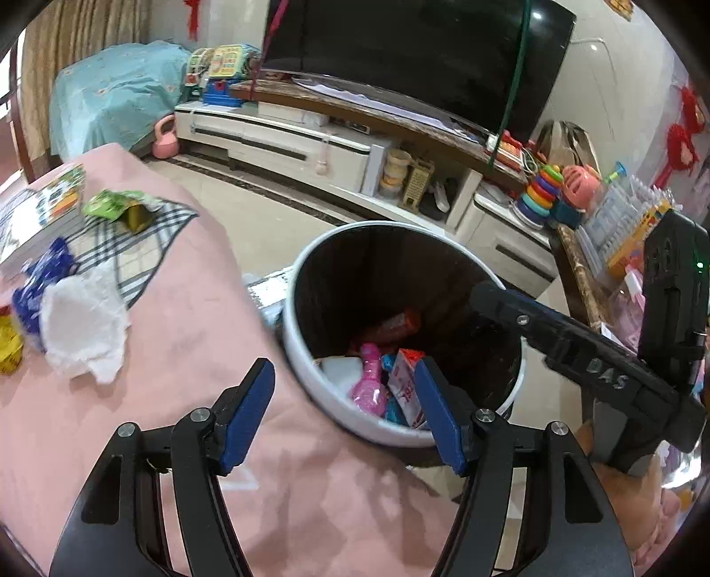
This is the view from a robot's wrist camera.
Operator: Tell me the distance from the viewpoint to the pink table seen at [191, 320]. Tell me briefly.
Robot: From the lens, the pink table seen at [191, 320] is about 186 mm away.
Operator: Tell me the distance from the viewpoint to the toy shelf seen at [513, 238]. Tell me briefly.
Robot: From the lens, the toy shelf seen at [513, 238] is about 822 mm away.
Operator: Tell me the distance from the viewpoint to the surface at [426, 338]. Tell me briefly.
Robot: From the lens, the surface at [426, 338] is about 319 mm away.
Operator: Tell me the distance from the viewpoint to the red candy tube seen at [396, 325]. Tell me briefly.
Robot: From the lens, the red candy tube seen at [396, 325] is about 322 mm away.
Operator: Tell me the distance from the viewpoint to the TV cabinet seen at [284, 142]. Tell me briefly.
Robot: From the lens, the TV cabinet seen at [284, 142] is about 986 mm away.
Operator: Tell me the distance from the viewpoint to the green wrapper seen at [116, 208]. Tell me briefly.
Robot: From the lens, the green wrapper seen at [116, 208] is about 219 mm away.
